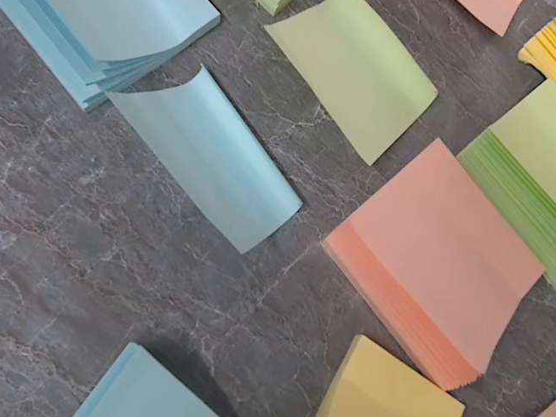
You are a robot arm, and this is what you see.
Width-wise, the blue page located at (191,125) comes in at 4 centimeters.
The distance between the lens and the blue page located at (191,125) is 27 centimeters.
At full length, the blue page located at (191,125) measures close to 8 centimeters.
